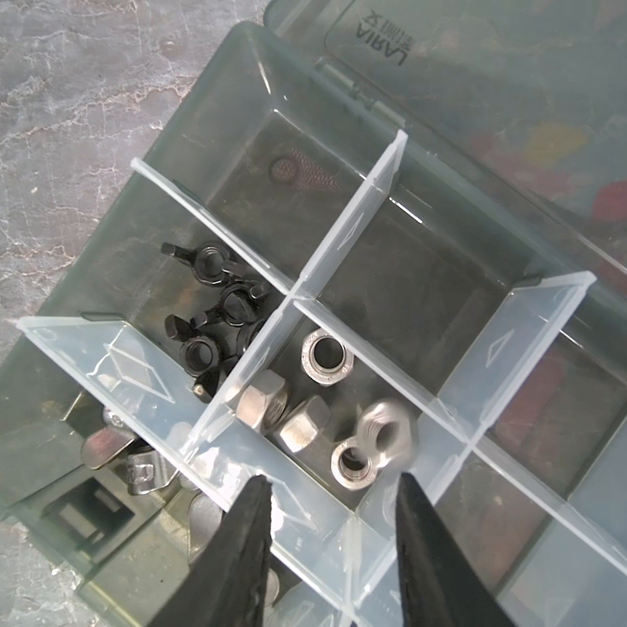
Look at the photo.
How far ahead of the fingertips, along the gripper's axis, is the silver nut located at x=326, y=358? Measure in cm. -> 7.8
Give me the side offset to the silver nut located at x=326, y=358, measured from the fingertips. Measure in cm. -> 0.5 left
